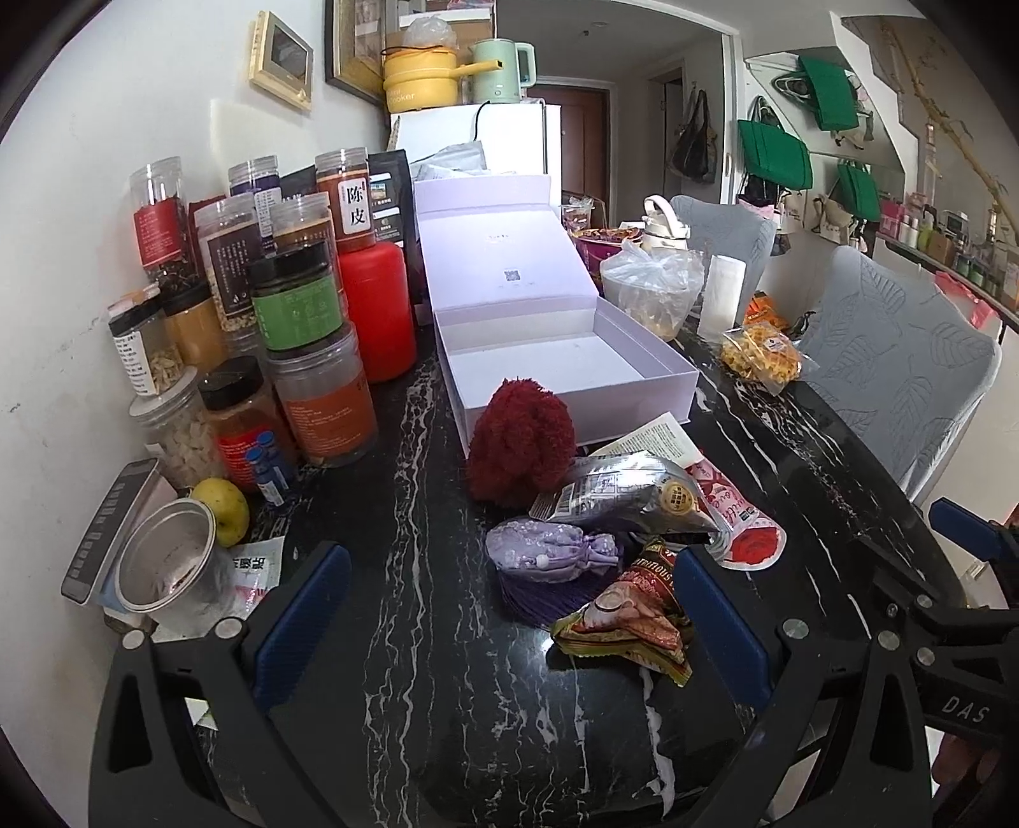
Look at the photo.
How wide does the fluffy dark red yarn ball measure?
About 0.06 metres.
which of the yellow fruit and the white cardboard box @ [518, 309] does the camera see from farther away
The white cardboard box.
camera to the fluffy dark red yarn ball distance pls
About 0.22 metres.
